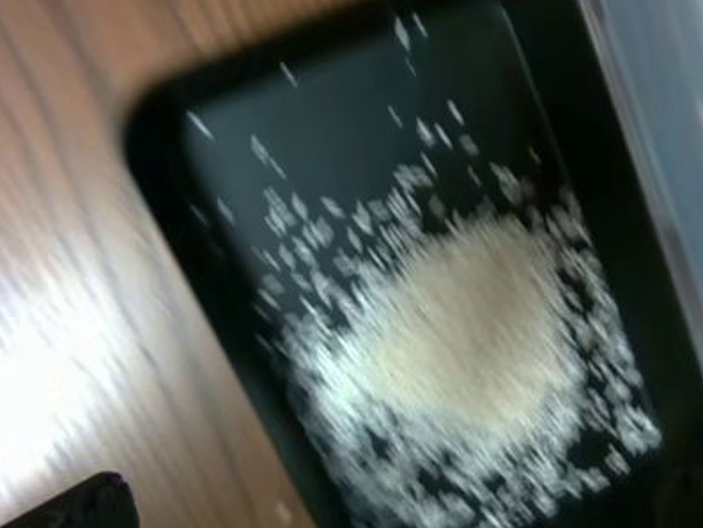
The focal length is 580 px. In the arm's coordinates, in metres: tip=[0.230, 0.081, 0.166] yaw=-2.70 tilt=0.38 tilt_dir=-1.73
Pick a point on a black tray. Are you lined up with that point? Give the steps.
Black tray: pixel (526, 55)
Where the gripper would land: (306, 317)
Offset right in the image ≈ 0.100 m
Offset up in the image ≈ 0.119 m
Image right, in the arm's axes = (cos(yaw), sin(yaw)) = (cos(-2.70), sin(-2.70)) = (-0.904, -0.427)
Image up, in the arm's axes = (-sin(yaw), cos(yaw)) = (0.427, -0.904)
Move = offset right · image right + offset up · image up = 0.100 · (-0.904, -0.427) + 0.119 · (0.427, -0.904) = (-0.040, -0.150) m
New position = tip + move = (0.230, 0.081) + (-0.040, -0.150) = (0.190, -0.069) m
Distance to move = √((-0.040)² + (-0.150)²) = 0.155 m
Lined up (within 0.02 m)? 0.155 ≥ 0.02, so no
